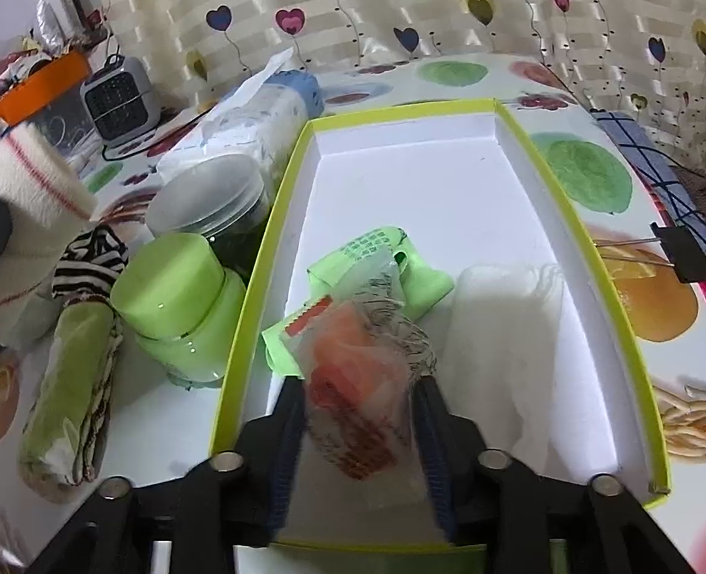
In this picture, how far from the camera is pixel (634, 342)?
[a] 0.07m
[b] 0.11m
b
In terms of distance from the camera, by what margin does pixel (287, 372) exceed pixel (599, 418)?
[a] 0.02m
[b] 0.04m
b
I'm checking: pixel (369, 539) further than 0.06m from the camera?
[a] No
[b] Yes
b
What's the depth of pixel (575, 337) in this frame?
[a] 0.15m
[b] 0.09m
a
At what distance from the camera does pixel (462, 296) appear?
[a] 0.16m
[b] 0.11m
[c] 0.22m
a
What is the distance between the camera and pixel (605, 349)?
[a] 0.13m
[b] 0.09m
a
